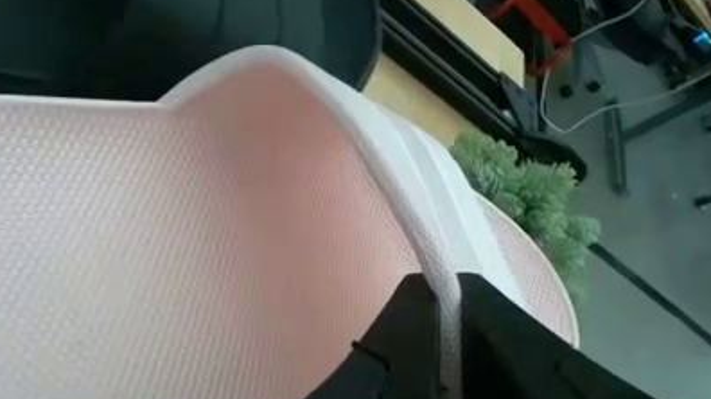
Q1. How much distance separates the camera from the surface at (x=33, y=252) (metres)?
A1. 0.132 metres from the camera.

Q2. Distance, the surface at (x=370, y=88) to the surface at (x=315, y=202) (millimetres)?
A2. Close to 361 millimetres.

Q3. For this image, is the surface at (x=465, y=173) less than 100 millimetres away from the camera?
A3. No

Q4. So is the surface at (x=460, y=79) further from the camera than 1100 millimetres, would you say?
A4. No

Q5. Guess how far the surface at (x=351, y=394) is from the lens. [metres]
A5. 0.061 metres.

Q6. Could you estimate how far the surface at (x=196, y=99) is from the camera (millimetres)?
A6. Somewhere near 147 millimetres.

